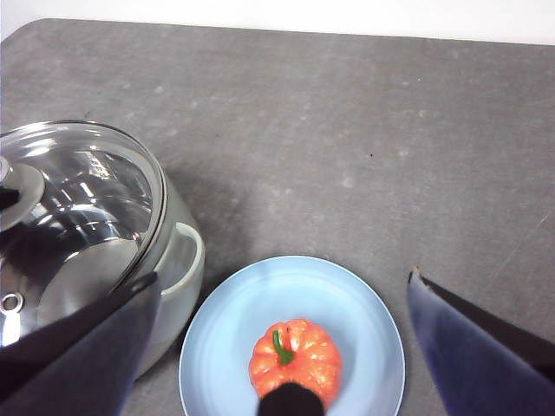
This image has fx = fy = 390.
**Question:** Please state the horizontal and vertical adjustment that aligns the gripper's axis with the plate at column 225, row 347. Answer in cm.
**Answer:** 5.7 left, then 19.4 down

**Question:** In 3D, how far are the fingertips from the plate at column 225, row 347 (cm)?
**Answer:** 27.8

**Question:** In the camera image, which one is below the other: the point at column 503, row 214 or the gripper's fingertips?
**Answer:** the gripper's fingertips

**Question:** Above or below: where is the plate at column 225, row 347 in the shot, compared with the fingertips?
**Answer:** below

